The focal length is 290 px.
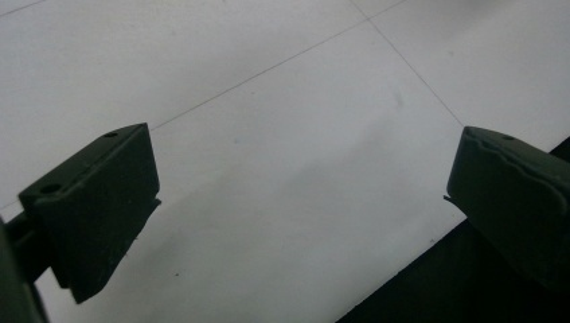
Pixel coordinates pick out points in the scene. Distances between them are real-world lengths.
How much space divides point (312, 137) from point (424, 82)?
67 millimetres

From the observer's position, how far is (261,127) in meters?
0.133

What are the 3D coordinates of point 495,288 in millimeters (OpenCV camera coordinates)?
(85, 51, 117)

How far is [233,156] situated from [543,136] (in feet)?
0.498

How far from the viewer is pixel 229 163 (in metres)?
0.126

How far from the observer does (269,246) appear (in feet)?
0.381

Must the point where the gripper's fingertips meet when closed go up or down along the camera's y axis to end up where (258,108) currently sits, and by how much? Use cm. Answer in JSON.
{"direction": "up", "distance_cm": 2.0}

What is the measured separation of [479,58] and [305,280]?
146mm

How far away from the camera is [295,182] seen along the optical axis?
125 millimetres

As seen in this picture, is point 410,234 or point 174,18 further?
point 174,18

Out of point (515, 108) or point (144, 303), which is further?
point (515, 108)

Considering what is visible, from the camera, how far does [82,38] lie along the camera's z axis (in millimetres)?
143

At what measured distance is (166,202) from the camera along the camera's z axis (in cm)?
11.9

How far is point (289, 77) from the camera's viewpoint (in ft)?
0.468

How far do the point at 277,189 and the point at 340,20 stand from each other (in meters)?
0.099

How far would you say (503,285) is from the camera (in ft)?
0.386

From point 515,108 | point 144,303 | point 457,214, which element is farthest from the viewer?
point 515,108

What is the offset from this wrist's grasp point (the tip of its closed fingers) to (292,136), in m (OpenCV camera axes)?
(-0.001, -0.007, 0.025)

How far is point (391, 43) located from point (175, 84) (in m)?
0.113

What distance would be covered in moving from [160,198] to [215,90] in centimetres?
5.5

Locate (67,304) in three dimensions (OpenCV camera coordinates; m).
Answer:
(-0.078, 0.052, 0.105)

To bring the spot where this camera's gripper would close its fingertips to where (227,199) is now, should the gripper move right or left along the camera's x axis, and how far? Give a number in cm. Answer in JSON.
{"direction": "left", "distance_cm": 2.8}

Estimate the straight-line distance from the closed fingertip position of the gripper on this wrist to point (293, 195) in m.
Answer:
0.025

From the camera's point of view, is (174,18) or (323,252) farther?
(174,18)

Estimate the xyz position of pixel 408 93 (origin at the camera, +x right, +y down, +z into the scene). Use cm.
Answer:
(6.1, -3.4, 14.5)

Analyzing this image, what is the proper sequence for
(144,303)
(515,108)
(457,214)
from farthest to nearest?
(515,108) → (457,214) → (144,303)

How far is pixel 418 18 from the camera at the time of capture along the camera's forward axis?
0.162 m
